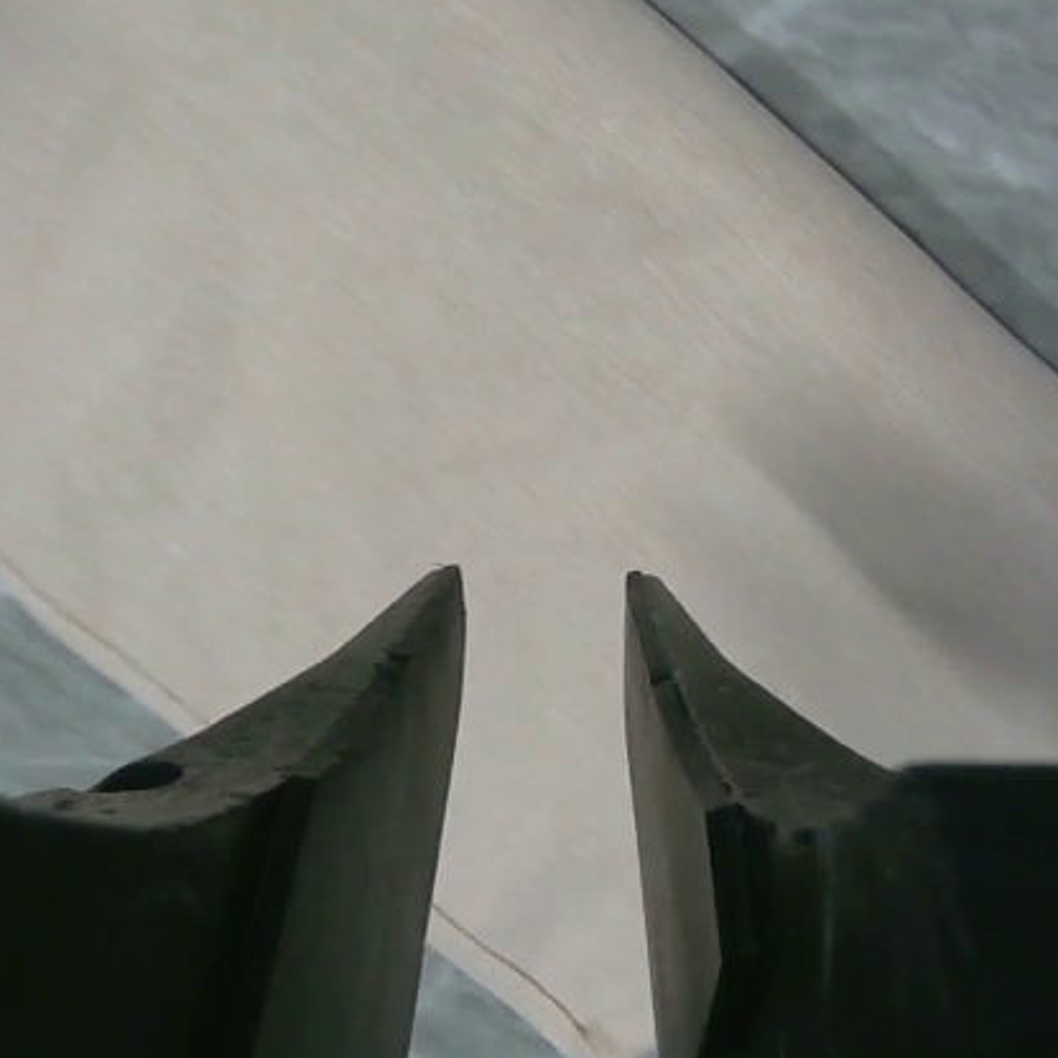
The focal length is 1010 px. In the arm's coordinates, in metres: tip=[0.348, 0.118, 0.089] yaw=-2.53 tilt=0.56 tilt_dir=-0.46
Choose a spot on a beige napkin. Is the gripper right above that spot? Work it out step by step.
Beige napkin: at (263, 243)
Going straight down, the gripper lands at: (658, 429)
Gap right in the image ≈ -0.094 m
Gap up in the image ≈ 0.037 m
Image right, in the arm's axes = (cos(yaw), sin(yaw)) = (cos(-2.53), sin(-2.53)) = (-0.819, -0.574)
Image up, in the arm's axes = (-sin(yaw), cos(yaw)) = (0.574, -0.819)
Move = gap right × image right + gap up × image up = -0.094 × (-0.819, -0.574) + 0.037 × (0.574, -0.819) = (0.098, 0.024) m
New position = tip + move = (0.348, 0.118) + (0.098, 0.024) = (0.446, 0.142) m
Length of the move = √(0.098² + 0.024²) = 0.101 m
Lined up (within 0.02 m)? 0.101 ≥ 0.02, so no
